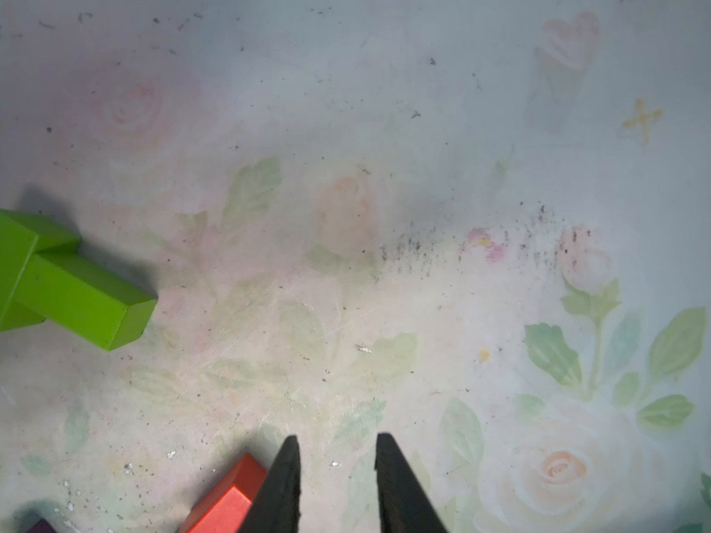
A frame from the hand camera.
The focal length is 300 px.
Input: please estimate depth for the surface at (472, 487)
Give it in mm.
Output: 218
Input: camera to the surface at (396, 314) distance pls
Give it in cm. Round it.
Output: 21
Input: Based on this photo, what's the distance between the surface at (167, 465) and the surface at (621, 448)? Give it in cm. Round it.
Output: 32
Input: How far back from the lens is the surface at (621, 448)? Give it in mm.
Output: 228
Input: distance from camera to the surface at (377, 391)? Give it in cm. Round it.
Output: 21
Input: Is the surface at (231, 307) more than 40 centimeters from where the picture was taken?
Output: nope
